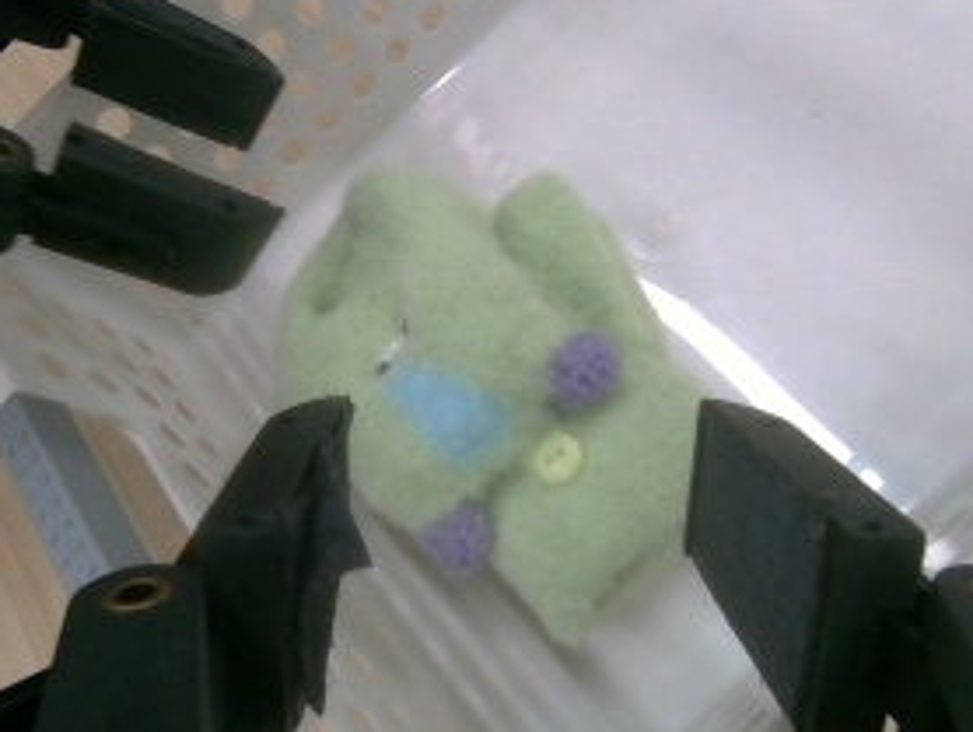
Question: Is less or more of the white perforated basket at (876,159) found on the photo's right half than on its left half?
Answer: more

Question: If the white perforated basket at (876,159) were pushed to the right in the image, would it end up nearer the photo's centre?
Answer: no

